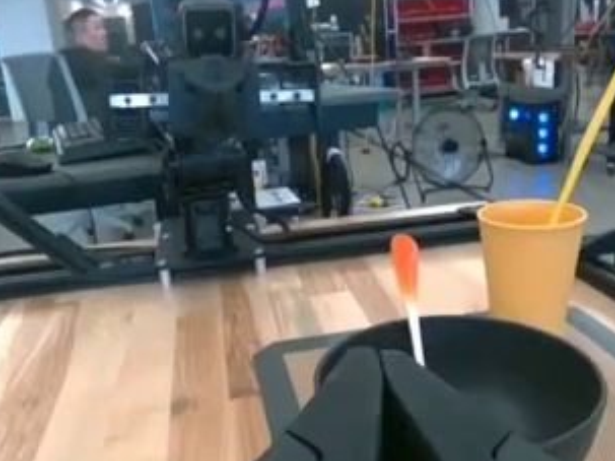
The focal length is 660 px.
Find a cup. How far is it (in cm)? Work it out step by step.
Location: (528, 248)
Endpoints: (484, 253), (574, 271)
Apparent span = √((574 - 484)² + (271 - 253)²) = 92 px
Real span ≈ 6.8 cm
Distance = focal length × real span / apparent span = 660 × 6.8 / 92 = 48.8 cm
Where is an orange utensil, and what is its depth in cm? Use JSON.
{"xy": [402, 242], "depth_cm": 44.7}
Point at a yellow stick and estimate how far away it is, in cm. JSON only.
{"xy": [569, 181], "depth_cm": 47.6}
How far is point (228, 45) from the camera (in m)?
0.570
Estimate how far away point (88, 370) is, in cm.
54.6
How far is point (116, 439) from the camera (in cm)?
44.7
